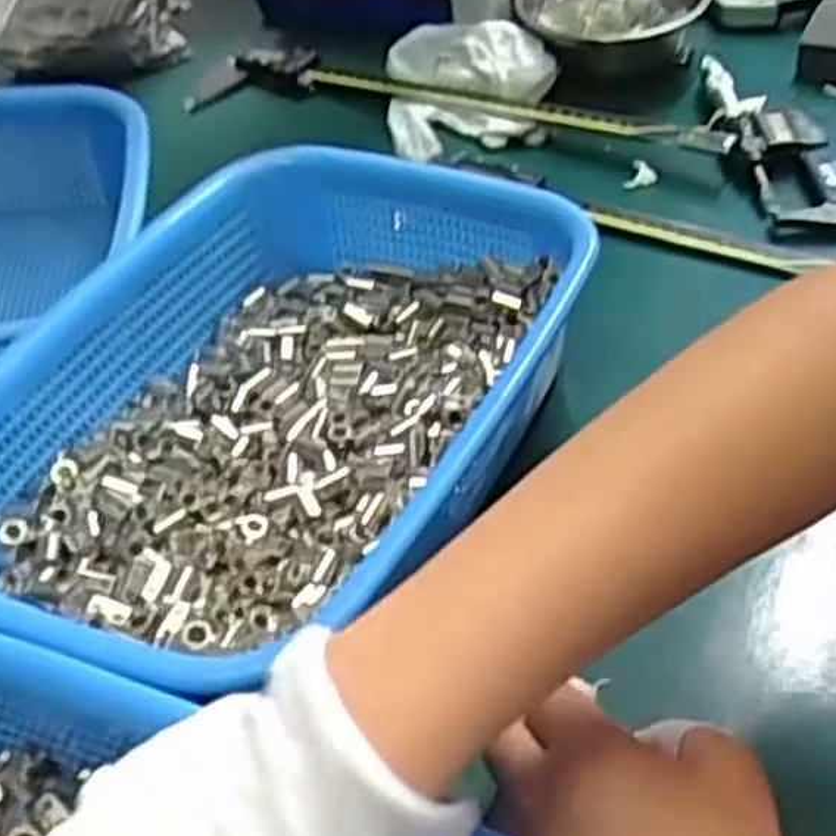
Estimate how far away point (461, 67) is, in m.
0.710
